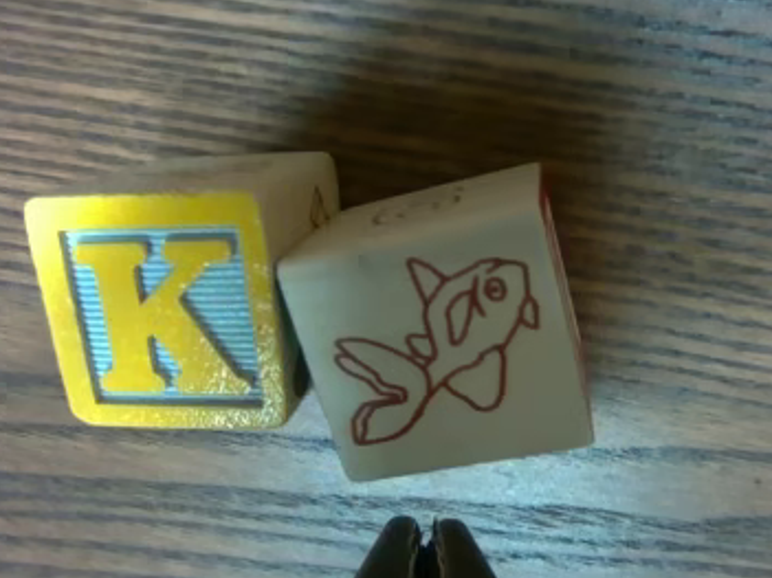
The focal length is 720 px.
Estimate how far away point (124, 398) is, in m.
0.089
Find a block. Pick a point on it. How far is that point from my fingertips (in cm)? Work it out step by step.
Where the fingertips would meet: pixel (420, 558), depth: about 9.5 cm
Block: pixel (425, 295), depth: about 7.9 cm
Ahead = object depth - fingertip depth = 7.9 - 9.5 = -1.6 cm
Right of the fingertips: about 0.1 cm
Down from the fingertips: about -3.5 cm
Straight-line distance = sqrt(ahead^2 + right^2 + down^2) = sqrt((-1.6)^2 + 0.1^2 + (-3.5)^2) = 3.8 cm
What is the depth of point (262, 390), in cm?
8.6
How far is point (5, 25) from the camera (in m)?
0.107
